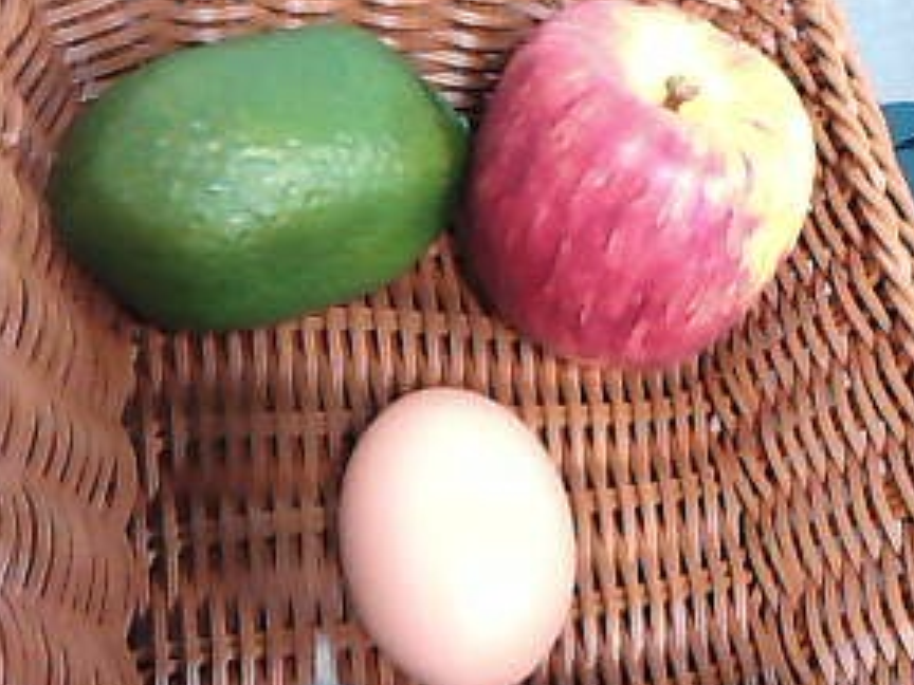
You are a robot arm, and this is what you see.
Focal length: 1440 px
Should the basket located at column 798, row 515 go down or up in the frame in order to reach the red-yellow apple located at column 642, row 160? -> up
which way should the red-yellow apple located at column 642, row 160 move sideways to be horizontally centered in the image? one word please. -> left
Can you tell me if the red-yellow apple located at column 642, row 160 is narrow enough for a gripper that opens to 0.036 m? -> No.
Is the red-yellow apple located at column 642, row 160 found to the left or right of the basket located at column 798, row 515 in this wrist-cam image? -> left
